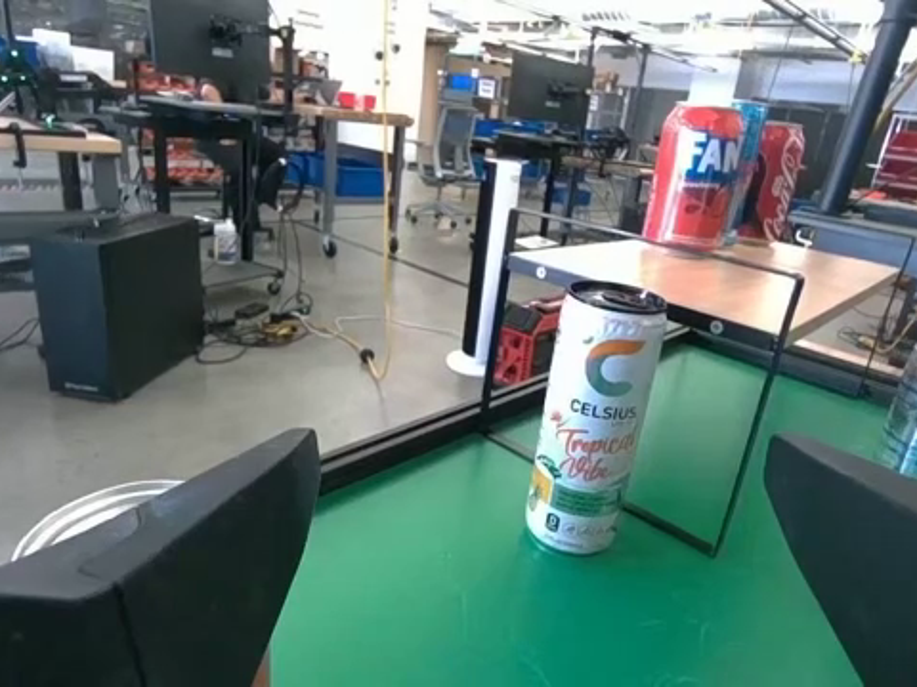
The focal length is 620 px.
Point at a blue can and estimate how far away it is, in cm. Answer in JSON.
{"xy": [753, 111], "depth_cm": 51.7}
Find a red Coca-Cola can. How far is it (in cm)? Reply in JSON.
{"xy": [782, 145], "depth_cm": 62.1}
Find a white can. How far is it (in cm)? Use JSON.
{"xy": [612, 315], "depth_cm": 31.2}
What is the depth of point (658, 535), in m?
0.396
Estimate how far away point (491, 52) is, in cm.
433.5
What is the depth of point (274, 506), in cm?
8.8
